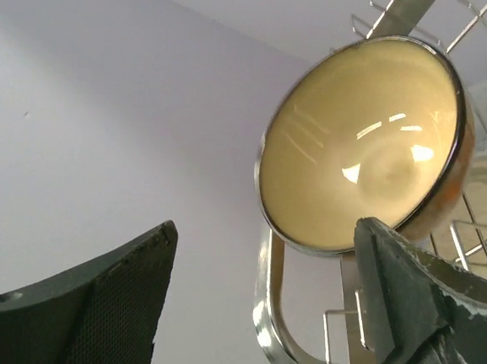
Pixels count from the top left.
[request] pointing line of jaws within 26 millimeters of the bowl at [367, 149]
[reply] No
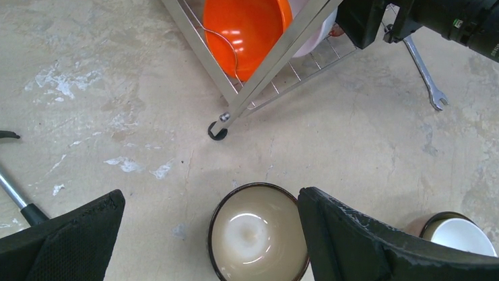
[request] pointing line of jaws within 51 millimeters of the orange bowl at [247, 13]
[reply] Yes
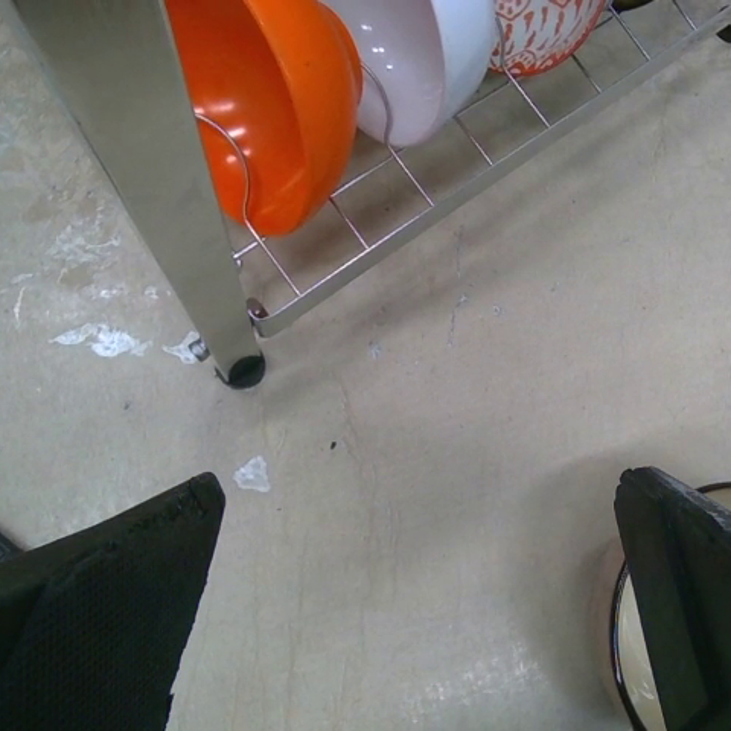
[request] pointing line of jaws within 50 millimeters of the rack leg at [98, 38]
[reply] No
